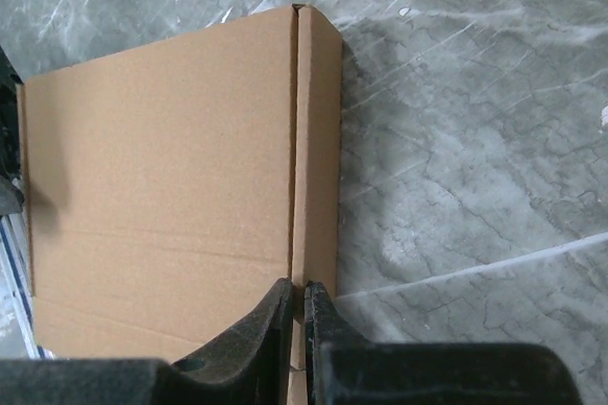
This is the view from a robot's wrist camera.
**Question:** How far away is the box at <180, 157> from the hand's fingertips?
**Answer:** 7.9 centimeters

